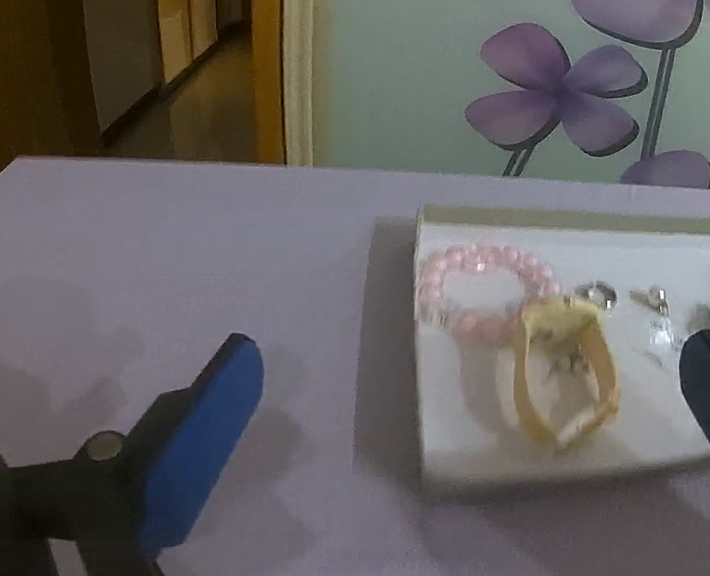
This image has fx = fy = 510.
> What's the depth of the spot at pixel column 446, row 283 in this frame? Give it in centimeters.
The camera is 30.1 cm from the spot at pixel column 446, row 283.
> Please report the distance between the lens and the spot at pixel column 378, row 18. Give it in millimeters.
It's roughly 615 mm from the lens.
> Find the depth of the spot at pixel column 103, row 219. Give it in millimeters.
It's 355 mm away.
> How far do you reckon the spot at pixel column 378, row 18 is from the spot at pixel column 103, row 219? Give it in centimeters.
About 46.0 cm apart.
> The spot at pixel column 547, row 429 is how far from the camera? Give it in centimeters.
Its depth is about 20.3 cm.
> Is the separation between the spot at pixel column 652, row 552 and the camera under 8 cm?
No.
